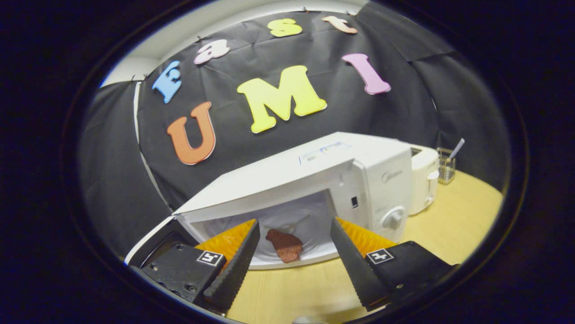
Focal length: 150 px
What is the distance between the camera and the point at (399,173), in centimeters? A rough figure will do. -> 15 centimeters.
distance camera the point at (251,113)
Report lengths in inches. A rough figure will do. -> 24 inches.
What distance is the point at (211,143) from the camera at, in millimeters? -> 618 millimeters.
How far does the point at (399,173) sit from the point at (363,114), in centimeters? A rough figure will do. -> 57 centimeters.
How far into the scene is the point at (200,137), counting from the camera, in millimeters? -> 613 millimeters.
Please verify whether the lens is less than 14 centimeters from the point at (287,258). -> No.
